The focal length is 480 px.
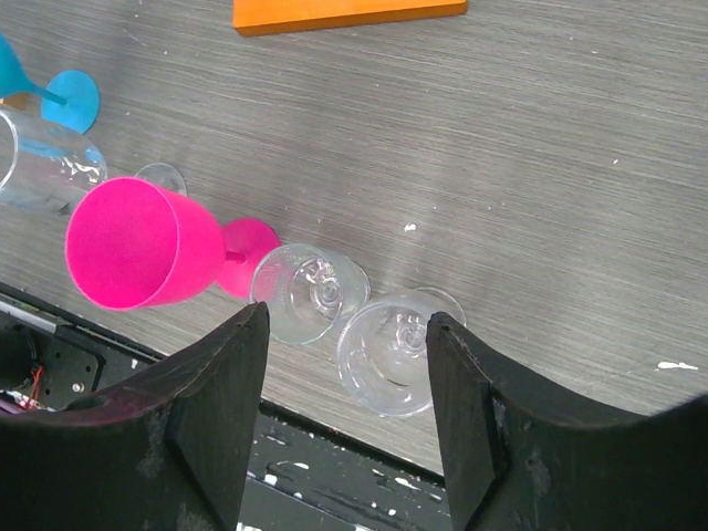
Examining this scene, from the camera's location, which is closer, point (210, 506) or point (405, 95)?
point (210, 506)

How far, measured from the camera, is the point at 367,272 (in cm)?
42.5

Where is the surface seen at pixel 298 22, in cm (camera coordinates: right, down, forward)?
(-5.1, -22.0, 43.2)

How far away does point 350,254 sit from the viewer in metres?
0.430

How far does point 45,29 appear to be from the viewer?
521 millimetres

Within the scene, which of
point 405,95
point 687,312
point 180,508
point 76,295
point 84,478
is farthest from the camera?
point 76,295

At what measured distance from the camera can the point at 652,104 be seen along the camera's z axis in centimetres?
37.4

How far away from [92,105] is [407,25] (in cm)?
33.4

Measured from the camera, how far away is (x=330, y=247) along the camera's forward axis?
435 millimetres

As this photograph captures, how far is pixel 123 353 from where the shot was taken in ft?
1.581

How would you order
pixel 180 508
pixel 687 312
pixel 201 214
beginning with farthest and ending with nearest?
pixel 687 312 → pixel 201 214 → pixel 180 508

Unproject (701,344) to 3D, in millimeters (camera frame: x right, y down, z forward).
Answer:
(265, 60, 360)

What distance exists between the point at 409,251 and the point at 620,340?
0.594 feet

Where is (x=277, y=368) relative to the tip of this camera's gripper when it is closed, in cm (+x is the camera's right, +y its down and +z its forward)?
(-6.8, 7.8, 29.3)

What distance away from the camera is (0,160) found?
331 millimetres

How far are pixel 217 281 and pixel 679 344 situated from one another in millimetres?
394

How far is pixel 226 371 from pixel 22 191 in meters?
0.298

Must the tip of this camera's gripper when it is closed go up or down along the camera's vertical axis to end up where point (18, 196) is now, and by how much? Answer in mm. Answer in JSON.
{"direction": "up", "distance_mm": 63}

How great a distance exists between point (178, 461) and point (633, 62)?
43.8 centimetres

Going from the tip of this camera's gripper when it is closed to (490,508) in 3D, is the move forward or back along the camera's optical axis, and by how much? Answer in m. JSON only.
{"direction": "back", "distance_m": 0.071}

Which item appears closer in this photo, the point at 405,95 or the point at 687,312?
the point at 687,312

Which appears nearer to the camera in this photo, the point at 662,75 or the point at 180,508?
the point at 180,508

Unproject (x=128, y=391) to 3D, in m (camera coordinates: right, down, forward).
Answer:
(-0.039, 0.022, 0.082)

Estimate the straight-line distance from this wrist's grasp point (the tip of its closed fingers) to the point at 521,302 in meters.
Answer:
0.281

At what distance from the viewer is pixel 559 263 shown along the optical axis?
1.268 ft

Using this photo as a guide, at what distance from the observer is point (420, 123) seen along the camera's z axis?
0.417 m

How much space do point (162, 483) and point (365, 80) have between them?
16.36 inches
